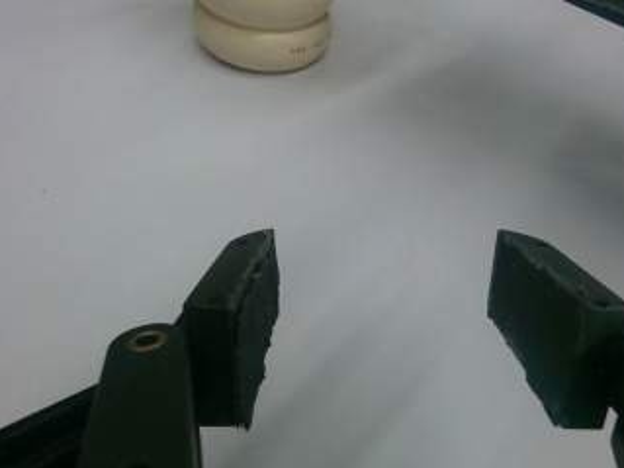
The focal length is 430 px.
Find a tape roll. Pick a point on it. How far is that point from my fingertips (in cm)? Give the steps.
Where the fingertips would meet: at (384, 263), depth ≈ 11.4 cm
Tape roll: at (257, 49), depth ≈ 29.1 cm
Ahead = object depth - fingertip depth = 29.1 - 11.4 = 17.7 cm
Right of the fingertips ≈ -7.2 cm
Down from the fingertips ≈ -13.5 cm
Straight-line distance = √(ahead² + right² + down²) = √(17.7² + (-7.2)² + (-13.5)²) = 23.4 cm
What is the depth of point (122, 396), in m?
0.06
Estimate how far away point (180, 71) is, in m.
0.30
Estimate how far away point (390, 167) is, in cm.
27.3
